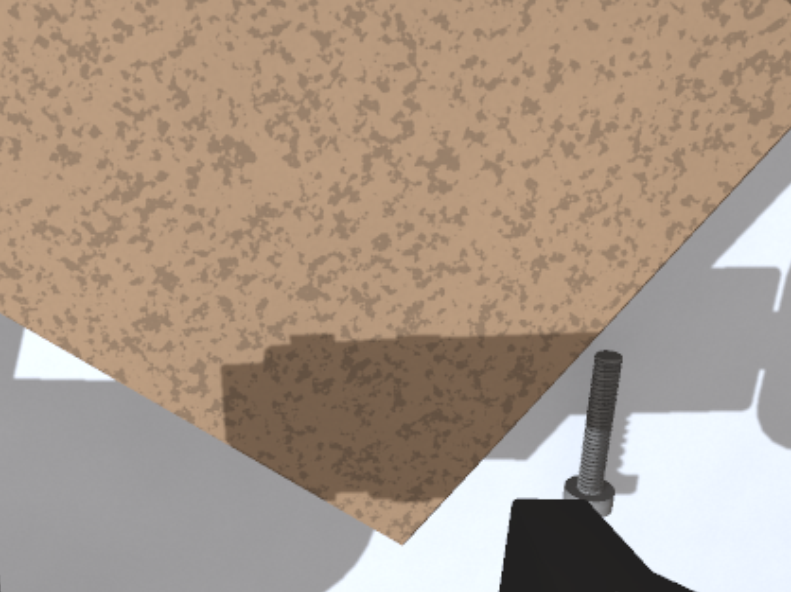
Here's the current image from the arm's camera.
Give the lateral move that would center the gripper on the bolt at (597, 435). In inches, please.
2.6 inches to the right
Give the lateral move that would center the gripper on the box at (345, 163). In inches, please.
0.5 inches to the right
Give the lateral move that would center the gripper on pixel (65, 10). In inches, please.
0.9 inches to the left
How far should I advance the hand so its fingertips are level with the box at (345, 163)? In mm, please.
33 millimeters
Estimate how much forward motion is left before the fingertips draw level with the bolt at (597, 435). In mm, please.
61 millimeters
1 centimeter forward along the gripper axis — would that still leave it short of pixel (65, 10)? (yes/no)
Yes
